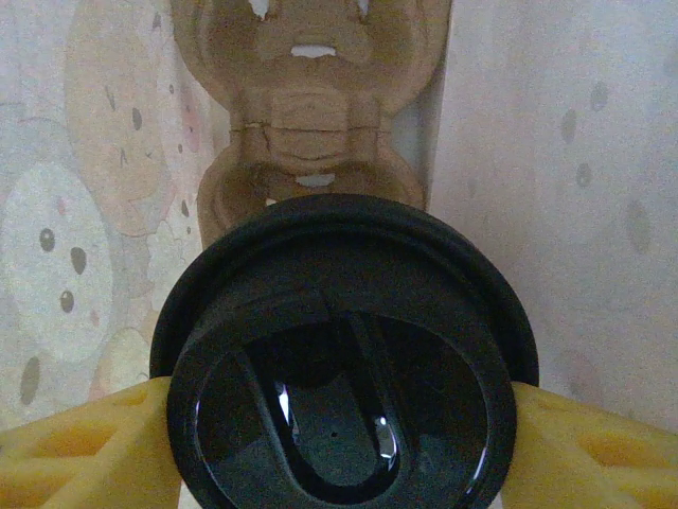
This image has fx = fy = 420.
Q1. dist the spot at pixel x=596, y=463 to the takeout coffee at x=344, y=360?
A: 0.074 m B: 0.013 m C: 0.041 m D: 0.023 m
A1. C

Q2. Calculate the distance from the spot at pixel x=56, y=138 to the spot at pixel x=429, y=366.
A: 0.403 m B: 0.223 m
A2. B

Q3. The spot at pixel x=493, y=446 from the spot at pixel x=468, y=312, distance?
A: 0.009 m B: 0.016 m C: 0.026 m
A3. C

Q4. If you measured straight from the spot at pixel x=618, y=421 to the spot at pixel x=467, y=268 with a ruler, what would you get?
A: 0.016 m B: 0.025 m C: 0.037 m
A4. C

